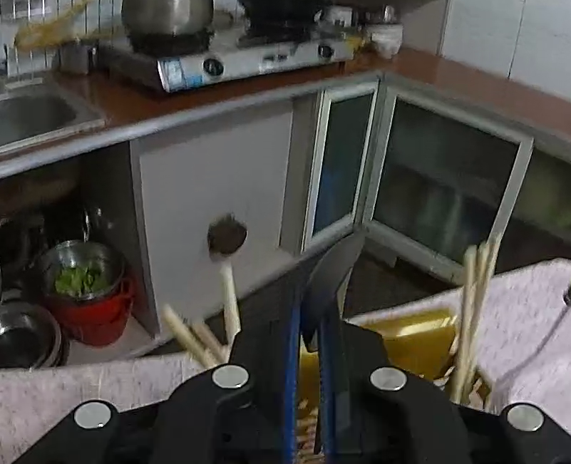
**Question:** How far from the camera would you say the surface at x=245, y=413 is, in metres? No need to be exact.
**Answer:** I'd say 0.08 metres.

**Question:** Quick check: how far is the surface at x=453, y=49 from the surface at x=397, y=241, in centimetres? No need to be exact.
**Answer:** Around 89 centimetres, point to point.

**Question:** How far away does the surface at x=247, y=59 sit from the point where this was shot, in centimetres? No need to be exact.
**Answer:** Roughly 104 centimetres.

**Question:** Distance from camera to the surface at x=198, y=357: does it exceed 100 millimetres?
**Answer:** yep

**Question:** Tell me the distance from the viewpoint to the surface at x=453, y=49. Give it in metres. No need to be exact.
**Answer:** It's 1.70 metres away.

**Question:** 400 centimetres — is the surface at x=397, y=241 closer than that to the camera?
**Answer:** yep

